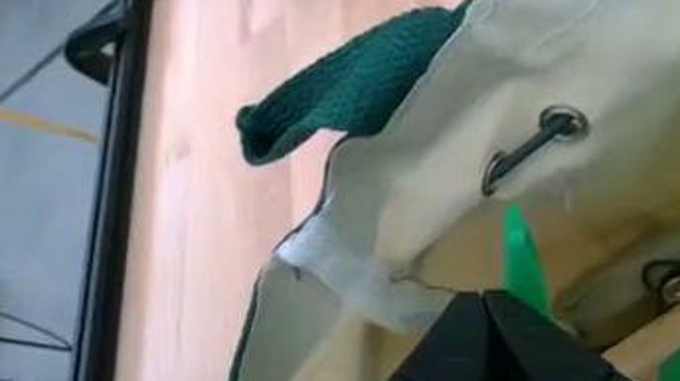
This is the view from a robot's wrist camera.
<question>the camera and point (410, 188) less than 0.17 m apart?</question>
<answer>Yep</answer>
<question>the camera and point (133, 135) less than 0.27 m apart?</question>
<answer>Nope</answer>
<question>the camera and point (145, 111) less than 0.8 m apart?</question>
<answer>Yep</answer>
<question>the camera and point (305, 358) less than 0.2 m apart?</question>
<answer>Yep</answer>
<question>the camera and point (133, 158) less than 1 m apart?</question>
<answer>Yep</answer>
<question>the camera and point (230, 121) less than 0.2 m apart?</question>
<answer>Nope</answer>
